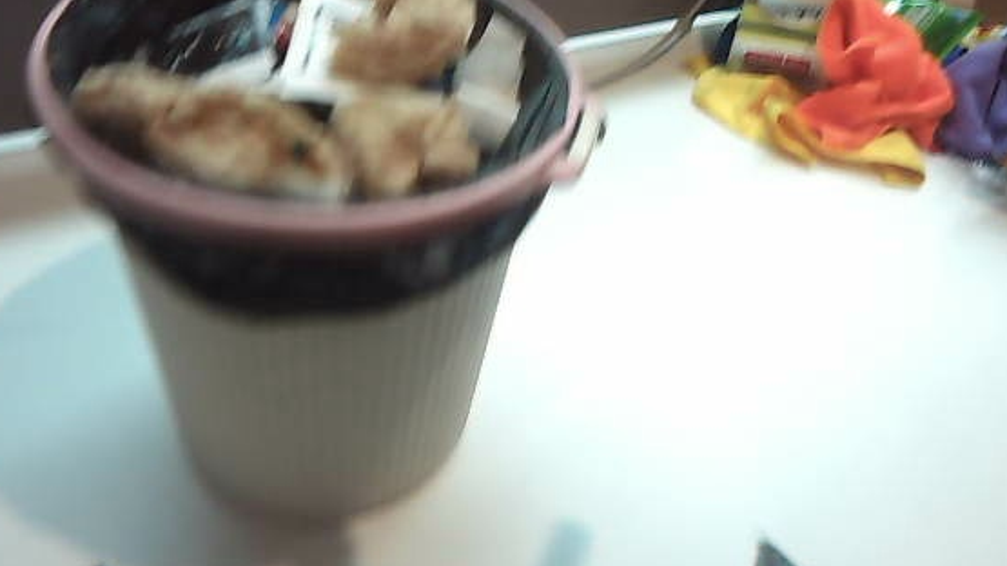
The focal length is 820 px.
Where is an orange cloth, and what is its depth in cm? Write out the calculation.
Location: (875, 64)
Endpoints: (818, 38), (931, 143)
Size in pixels = √((931 − 818)² + (143 − 38)²) = 154 px
True size ≈ 17.4 cm
Distance from the camera = focal length × true size ÷ size in pixels = 820 × 17.4 ÷ 154 = 92.6 cm
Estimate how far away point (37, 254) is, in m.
0.63
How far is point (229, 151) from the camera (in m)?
0.33
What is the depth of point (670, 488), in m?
0.55
